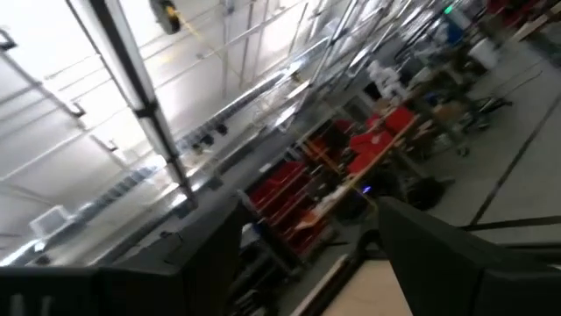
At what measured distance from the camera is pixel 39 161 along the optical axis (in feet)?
8.246

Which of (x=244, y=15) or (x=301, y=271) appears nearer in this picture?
(x=244, y=15)

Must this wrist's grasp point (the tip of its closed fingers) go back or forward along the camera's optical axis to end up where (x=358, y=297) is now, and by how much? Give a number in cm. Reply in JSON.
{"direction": "forward", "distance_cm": 52.5}

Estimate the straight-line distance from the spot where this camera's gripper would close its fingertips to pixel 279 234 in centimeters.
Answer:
368.5

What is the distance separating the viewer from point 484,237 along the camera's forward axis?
6.050 ft

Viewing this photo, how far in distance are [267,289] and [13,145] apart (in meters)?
2.889

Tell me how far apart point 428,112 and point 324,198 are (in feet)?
5.535

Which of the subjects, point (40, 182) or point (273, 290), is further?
point (273, 290)

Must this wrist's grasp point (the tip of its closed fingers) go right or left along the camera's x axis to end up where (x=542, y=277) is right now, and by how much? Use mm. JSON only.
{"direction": "right", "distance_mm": 32}

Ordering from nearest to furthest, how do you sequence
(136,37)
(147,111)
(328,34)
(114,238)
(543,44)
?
(147,111)
(136,37)
(543,44)
(114,238)
(328,34)

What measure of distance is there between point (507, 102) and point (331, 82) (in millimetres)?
2404

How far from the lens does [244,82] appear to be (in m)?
4.033

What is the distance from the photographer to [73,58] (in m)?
2.041

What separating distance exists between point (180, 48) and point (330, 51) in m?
2.772

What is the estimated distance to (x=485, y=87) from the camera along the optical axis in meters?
3.762

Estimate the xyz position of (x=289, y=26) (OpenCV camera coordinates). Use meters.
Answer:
(0.112, -1.782, 3.806)

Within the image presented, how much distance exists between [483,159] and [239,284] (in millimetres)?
3018

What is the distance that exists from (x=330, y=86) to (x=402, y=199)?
96.55 inches

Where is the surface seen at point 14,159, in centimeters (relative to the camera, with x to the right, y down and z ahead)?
(-221.6, 0.3, 232.6)

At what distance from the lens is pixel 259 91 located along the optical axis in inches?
165.42

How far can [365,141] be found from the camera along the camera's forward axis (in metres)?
2.864

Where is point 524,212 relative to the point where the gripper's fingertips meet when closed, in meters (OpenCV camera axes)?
(1.493, 0.314, 1.622)

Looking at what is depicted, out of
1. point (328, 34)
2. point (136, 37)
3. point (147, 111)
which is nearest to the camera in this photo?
point (147, 111)

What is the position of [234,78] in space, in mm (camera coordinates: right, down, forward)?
(-634, -1084, 3818)

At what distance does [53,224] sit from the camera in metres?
2.981

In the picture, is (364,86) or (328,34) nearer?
(328,34)

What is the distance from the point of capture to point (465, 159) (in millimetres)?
3080
